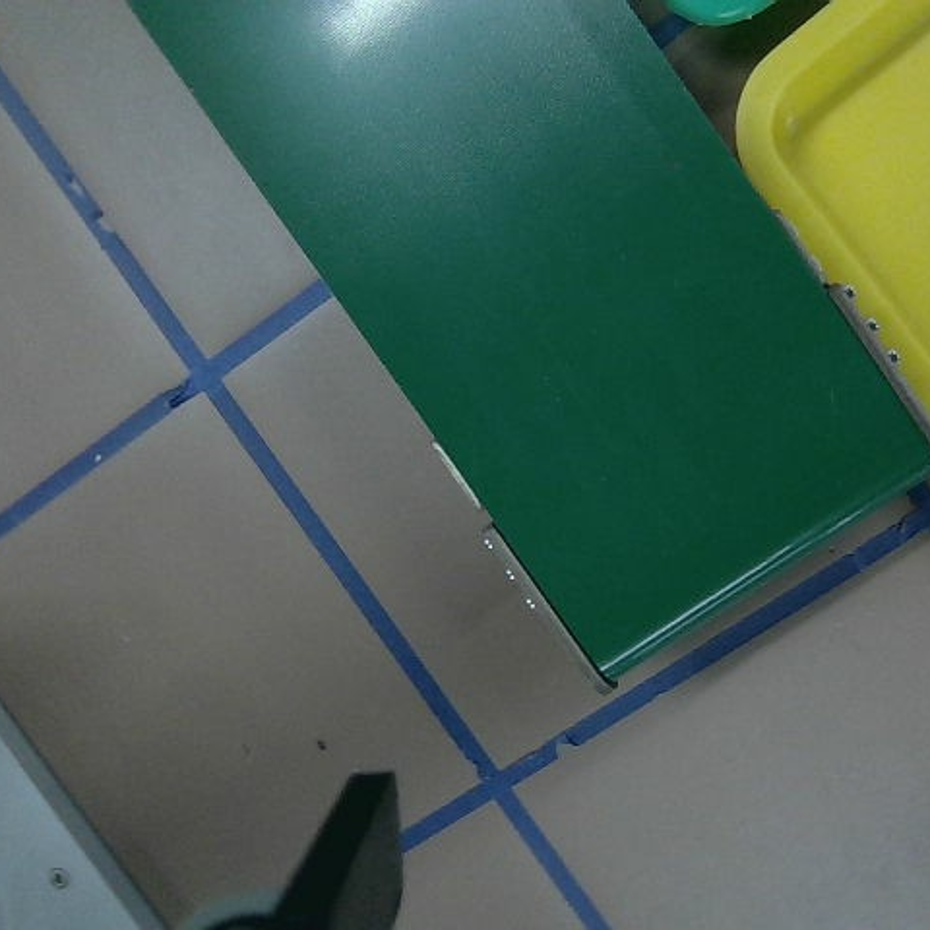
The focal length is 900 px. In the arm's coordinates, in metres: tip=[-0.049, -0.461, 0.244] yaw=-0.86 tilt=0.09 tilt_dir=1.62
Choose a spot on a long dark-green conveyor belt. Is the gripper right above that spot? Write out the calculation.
Long dark-green conveyor belt: pixel (512, 194)
Spot straight below the gripper: (666, 588)
Offset right in the picture ≈ -0.054 m
Offset up in the picture ≈ 0.148 m
Picture right, in the arm's axes = (cos(yaw), sin(yaw)) = (cos(-0.86), sin(-0.86)) = (0.652, -0.758)
Picture up, in the arm's axes = (-sin(yaw), cos(yaw)) = (0.758, 0.652)
Move = offset right * picture right + offset up * picture up = -0.054 * (0.652, -0.758) + 0.148 * (0.758, 0.652) = (0.077, 0.137) m
Target = tip + move = (-0.049, -0.461) + (0.077, 0.137) = (0.028, -0.324) m
Distance to move = sqrt(0.077^2 + 0.137^2) = 0.157 m
Lined up (within 0.02 m)? 0.157 >= 0.02, so no
